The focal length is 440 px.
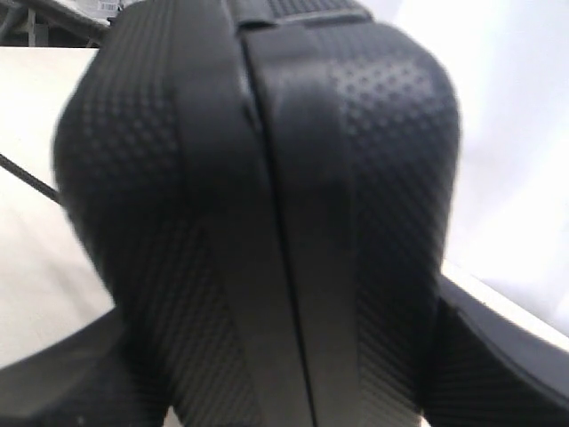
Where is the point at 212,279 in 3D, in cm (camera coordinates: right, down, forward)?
(-1.0, 1.2, 6.4)

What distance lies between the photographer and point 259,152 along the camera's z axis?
54 millimetres

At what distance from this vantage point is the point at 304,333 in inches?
2.91

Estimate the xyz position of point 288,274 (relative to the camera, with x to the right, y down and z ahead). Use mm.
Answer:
(1, 12, 65)

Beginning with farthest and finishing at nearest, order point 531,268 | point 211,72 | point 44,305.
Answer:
point 531,268, point 44,305, point 211,72

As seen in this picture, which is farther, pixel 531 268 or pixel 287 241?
pixel 531 268

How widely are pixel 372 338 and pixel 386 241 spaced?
2.3cm

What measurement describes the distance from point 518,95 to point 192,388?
0.399 meters

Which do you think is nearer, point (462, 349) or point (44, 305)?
point (462, 349)

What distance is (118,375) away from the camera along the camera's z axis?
0.071m

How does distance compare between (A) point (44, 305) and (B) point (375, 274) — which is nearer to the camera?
(B) point (375, 274)

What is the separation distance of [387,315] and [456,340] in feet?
0.061

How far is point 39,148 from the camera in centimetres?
37.2

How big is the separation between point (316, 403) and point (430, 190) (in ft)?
0.172

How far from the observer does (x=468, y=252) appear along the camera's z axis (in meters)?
0.459

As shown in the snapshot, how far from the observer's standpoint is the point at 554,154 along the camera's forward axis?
385 millimetres

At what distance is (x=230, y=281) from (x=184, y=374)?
0.027 meters

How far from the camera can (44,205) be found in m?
0.323

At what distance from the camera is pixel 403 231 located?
0.216 ft

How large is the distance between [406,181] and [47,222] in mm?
309

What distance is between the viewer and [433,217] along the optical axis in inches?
2.61

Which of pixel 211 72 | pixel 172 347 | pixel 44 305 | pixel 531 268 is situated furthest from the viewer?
pixel 531 268

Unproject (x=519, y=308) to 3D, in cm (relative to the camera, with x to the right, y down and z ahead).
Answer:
(21.5, 10.3, 40.3)
